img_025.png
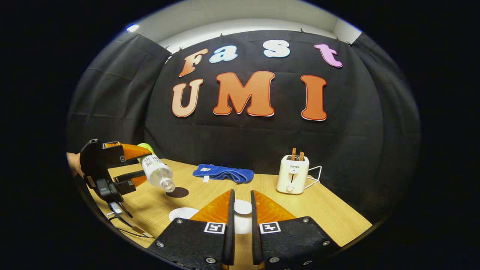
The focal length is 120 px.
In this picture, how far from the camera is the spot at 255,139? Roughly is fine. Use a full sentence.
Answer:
Seen from the camera, the spot at 255,139 lies at a depth of 633 millimeters.
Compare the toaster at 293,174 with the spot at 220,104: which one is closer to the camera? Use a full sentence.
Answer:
Between the toaster at 293,174 and the spot at 220,104, the one more in the foreground is the toaster at 293,174.
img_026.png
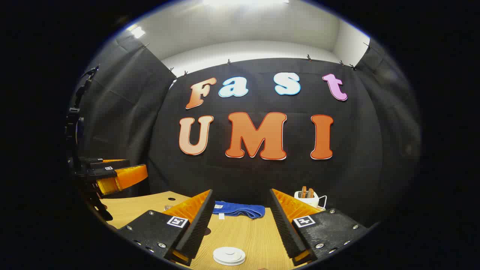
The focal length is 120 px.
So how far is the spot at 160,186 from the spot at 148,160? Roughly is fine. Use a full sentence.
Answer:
From the spot at 160,186 to the spot at 148,160 it is 320 millimeters.
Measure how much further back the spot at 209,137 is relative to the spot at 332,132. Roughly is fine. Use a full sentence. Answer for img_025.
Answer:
With the spot at 332,132 set to zero depth, the spot at 209,137 sits at 226 millimeters.
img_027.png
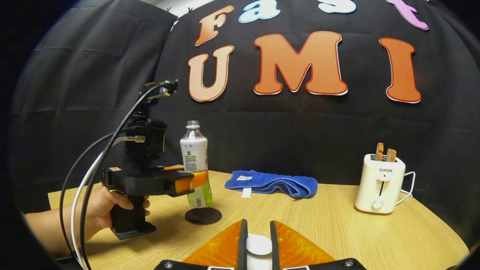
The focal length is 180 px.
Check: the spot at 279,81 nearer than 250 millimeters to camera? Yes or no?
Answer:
no
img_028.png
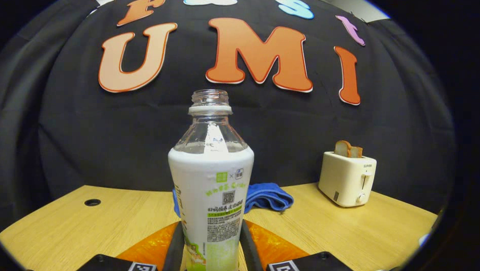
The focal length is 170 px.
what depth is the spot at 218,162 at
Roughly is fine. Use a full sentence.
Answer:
The spot at 218,162 sits 73 millimeters from the camera.
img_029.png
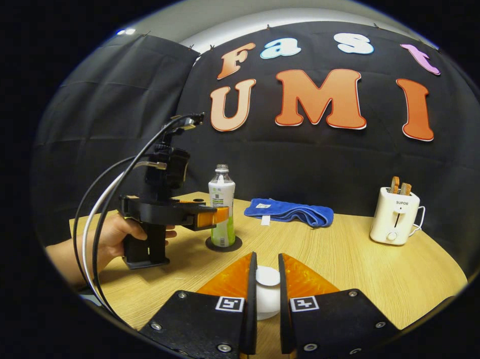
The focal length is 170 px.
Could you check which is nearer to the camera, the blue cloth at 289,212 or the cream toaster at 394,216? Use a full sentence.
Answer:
Out of the blue cloth at 289,212 and the cream toaster at 394,216, closest to the camera is the cream toaster.
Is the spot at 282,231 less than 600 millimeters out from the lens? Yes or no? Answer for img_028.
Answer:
yes
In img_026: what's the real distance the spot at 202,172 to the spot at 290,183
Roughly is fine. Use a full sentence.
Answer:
The vector from the spot at 202,172 to the spot at 290,183 has a length of 543 millimeters.
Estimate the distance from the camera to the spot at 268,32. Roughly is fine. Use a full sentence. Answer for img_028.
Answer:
The spot at 268,32 appears at a camera distance of 430 millimeters.
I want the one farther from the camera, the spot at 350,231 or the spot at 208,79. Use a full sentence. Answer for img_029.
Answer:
Checking the spot at 350,231 against the spot at 208,79, the farther from the camera turns out to be the spot at 208,79.
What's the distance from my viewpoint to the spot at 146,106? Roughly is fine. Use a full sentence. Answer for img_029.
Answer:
By my estimate, the spot at 146,106 is 887 millimeters from the camera.
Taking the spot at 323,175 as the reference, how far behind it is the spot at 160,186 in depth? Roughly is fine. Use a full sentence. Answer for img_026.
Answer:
The range offset of the spot at 160,186 beyond the spot at 323,175 is 243 millimeters.
